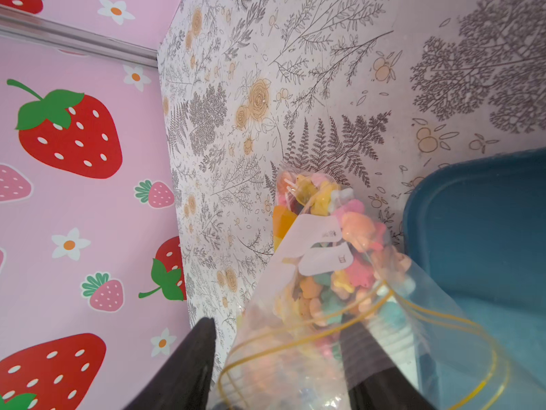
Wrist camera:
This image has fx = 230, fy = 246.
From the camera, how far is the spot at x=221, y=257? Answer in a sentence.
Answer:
The distance between the lens and the spot at x=221, y=257 is 40.8 cm.
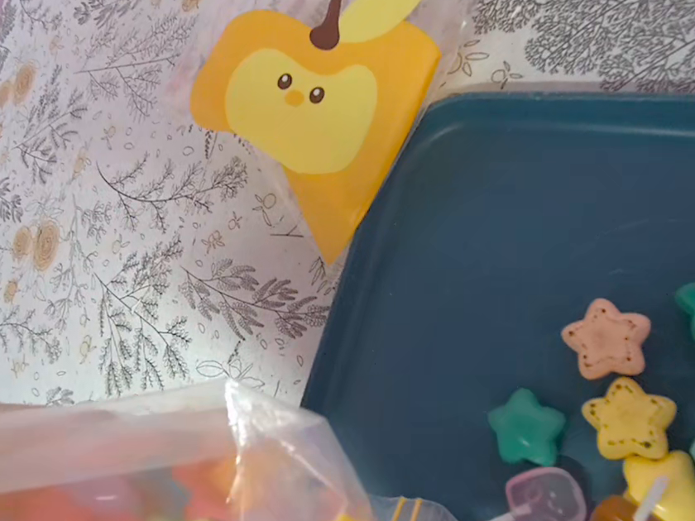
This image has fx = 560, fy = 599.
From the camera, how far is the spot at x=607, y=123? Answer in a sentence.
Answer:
The distance between the lens and the spot at x=607, y=123 is 22.0 cm.
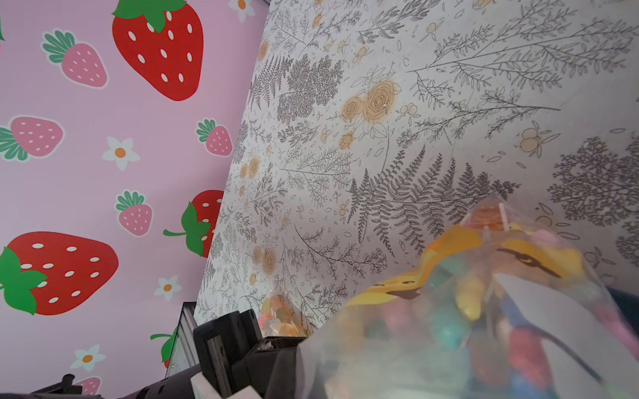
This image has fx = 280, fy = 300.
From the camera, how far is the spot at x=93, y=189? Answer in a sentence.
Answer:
The distance between the lens and the spot at x=93, y=189 is 50.7 cm.
